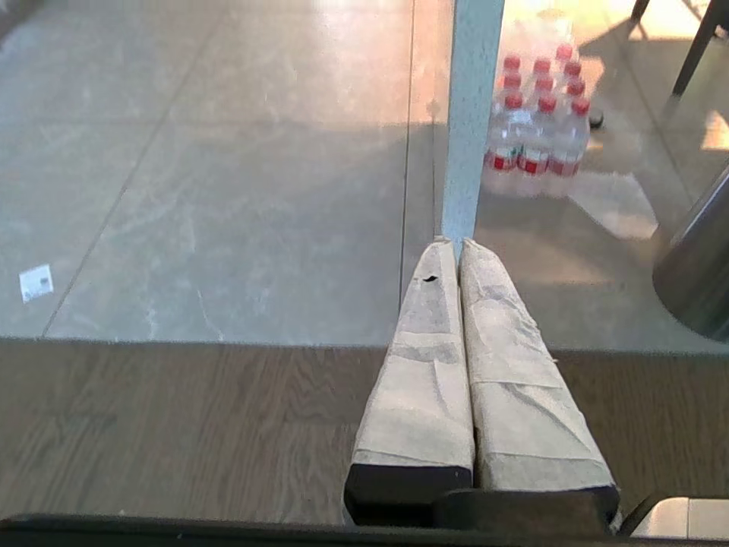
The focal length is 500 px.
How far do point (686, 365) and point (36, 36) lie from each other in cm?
193.3

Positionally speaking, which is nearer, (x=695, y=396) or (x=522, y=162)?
(x=695, y=396)

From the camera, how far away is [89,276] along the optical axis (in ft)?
3.233

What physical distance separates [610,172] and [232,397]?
0.914 m

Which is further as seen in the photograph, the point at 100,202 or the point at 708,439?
the point at 100,202

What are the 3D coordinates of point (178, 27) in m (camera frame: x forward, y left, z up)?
(1.595, 0.575, 0.763)

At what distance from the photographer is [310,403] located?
2.601 feet

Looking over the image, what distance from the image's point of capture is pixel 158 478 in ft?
2.429

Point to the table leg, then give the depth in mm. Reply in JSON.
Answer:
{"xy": [470, 114], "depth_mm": 483}

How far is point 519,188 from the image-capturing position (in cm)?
101.5

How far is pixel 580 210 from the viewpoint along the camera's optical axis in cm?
100.7

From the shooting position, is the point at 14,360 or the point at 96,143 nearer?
the point at 14,360

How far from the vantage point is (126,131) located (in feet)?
4.165

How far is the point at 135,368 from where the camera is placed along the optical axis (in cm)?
85.3

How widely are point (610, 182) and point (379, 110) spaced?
0.592m

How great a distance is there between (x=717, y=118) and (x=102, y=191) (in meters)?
1.476

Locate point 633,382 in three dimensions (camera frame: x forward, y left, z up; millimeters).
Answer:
(770, -442, -179)

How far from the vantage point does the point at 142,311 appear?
3.035 feet
